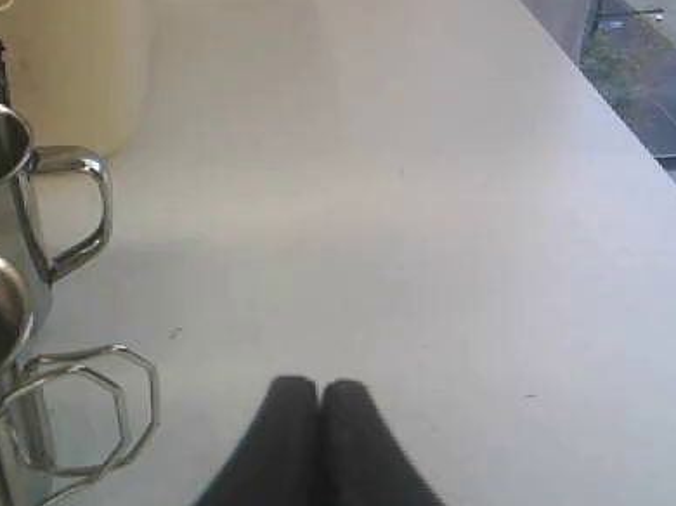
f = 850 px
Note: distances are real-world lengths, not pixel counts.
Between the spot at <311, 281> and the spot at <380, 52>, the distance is 228 mm.
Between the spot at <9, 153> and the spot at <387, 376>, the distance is 171 mm.
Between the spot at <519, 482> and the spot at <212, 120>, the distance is 269 mm.
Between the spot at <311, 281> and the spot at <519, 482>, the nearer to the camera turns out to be the spot at <519, 482>.
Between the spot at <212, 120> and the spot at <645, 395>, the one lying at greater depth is the spot at <212, 120>.
